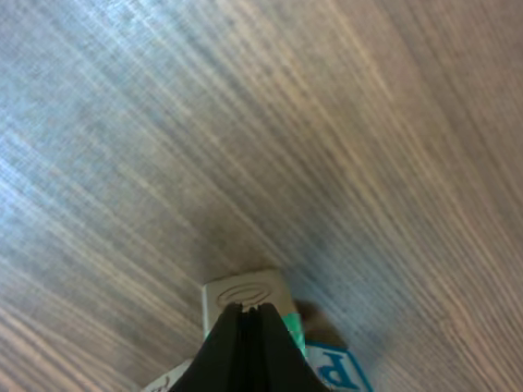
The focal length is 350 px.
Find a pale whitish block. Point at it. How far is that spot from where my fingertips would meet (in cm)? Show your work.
Where the fingertips would meet: pixel (249, 322), depth ≈ 9.5 cm
Pale whitish block: pixel (251, 289), depth ≈ 12.8 cm
Forward = object depth − fingertip depth = 12.8 − 9.5 = 3.3 cm
Right of the fingertips ≈ 0.0 cm
Down from the fingertips ≈ 0.0 cm
Total distance = √(forward² + right² + down²) = √(3.3² + 0.0² + 0.0²) = 3.3 cm
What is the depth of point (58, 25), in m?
0.106
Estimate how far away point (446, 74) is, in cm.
12.7
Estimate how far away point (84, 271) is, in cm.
12.9
